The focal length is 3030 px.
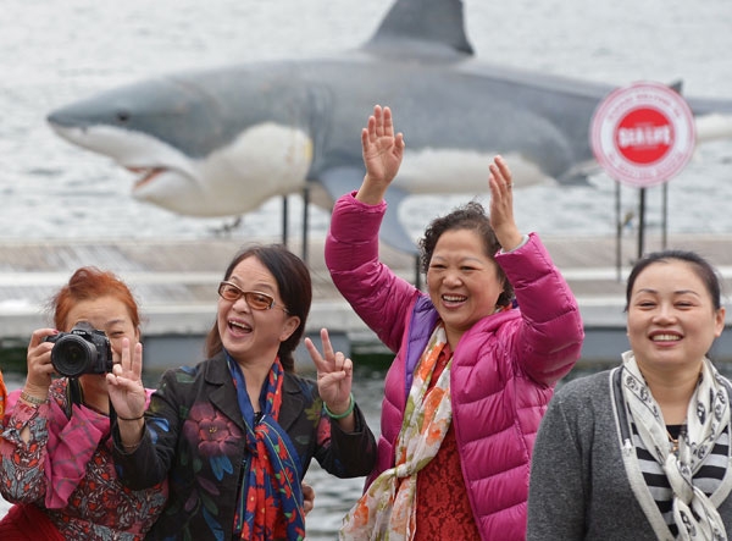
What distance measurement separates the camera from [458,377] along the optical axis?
778 cm

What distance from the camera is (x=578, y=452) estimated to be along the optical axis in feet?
21.6

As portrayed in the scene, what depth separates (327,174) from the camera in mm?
23493

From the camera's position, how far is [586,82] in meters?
25.4

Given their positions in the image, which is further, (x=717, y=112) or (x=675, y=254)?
(x=717, y=112)

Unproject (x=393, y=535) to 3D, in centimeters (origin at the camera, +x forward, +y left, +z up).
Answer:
(777, -7, -68)

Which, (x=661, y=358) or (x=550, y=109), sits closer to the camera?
(x=661, y=358)

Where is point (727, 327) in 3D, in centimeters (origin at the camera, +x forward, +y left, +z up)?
(2264, -270, -43)

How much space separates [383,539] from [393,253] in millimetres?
18687

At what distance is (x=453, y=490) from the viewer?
306 inches

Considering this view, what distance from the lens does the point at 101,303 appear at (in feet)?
26.1

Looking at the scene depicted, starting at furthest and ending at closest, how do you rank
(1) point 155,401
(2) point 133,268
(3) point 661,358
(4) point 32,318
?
(2) point 133,268
(4) point 32,318
(1) point 155,401
(3) point 661,358

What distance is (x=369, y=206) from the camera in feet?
27.1

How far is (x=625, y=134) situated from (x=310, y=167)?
252 centimetres

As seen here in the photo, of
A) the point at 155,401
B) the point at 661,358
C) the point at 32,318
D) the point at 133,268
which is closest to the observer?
the point at 661,358

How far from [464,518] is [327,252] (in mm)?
1053

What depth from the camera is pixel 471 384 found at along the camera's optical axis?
773cm

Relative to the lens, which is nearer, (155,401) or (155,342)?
(155,401)

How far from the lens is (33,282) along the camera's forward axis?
919 inches

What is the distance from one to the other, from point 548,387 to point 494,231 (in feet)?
1.78

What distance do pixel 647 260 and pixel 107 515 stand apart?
1.69 m

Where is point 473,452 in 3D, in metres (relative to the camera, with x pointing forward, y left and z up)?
(7.64, -0.27, -0.46)

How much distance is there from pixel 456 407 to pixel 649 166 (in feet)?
50.0
